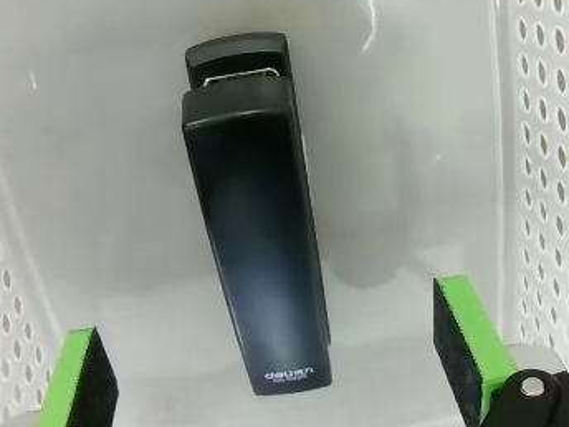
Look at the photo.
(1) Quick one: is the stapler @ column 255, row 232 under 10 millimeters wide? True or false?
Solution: false
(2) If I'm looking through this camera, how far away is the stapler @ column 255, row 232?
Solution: The stapler @ column 255, row 232 sits about 161 millimeters away.
